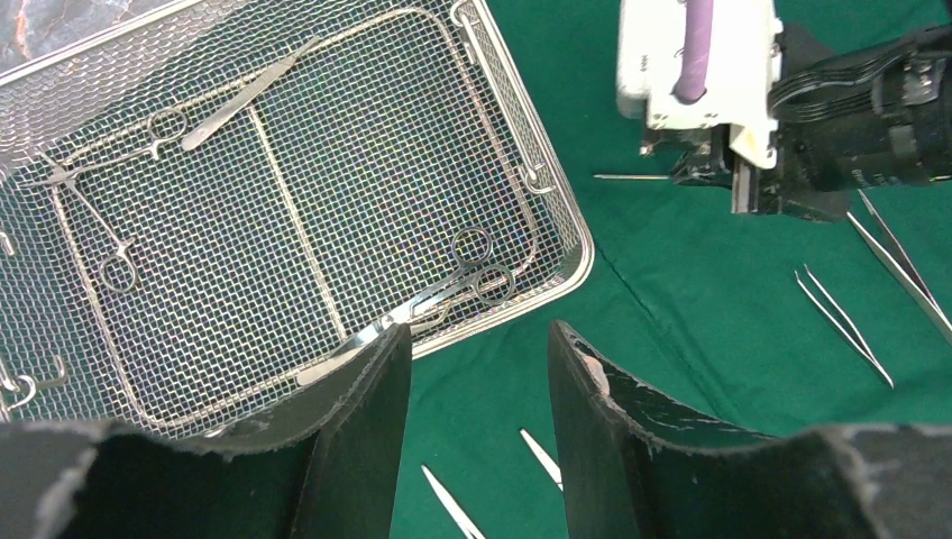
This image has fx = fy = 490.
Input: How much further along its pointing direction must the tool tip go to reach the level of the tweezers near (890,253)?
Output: The tweezers near (890,253): 13.7 cm.
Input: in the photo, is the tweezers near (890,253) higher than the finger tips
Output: Yes.
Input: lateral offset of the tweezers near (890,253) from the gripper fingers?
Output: That's 28.4 cm to the right.
